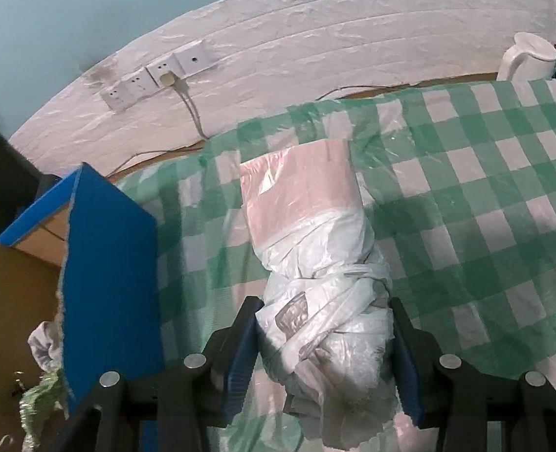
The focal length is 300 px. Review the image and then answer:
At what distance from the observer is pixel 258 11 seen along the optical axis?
0.541 meters

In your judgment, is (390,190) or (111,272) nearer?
(111,272)

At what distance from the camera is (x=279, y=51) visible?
639 mm

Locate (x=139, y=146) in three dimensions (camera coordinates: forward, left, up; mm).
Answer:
(870, 453, 252)

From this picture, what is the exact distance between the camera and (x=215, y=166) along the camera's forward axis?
29.3 cm

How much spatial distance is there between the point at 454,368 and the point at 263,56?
743 millimetres

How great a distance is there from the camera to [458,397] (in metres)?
0.055

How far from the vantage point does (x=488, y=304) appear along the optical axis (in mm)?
182

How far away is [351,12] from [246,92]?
0.343 meters

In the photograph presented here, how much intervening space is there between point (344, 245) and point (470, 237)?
0.176 m

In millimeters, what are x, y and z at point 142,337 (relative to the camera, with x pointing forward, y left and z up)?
(221, 117, -92)

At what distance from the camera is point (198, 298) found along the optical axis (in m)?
0.237

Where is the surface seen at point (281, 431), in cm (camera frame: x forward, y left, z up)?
(17.6, 0.2, -14.4)

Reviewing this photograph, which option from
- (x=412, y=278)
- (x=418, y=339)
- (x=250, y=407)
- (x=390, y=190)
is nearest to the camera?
(x=418, y=339)

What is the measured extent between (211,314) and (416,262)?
165 millimetres

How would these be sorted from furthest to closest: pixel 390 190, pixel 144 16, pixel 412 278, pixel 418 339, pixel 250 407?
pixel 144 16 → pixel 390 190 → pixel 412 278 → pixel 250 407 → pixel 418 339

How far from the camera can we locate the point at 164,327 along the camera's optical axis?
0.249 metres

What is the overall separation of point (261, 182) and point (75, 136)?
97.5cm

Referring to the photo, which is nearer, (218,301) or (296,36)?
(218,301)

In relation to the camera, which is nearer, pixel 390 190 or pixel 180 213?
pixel 390 190

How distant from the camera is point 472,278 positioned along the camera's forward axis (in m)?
0.196

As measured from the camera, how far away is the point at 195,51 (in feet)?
2.022

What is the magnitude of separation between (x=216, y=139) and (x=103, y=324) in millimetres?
212
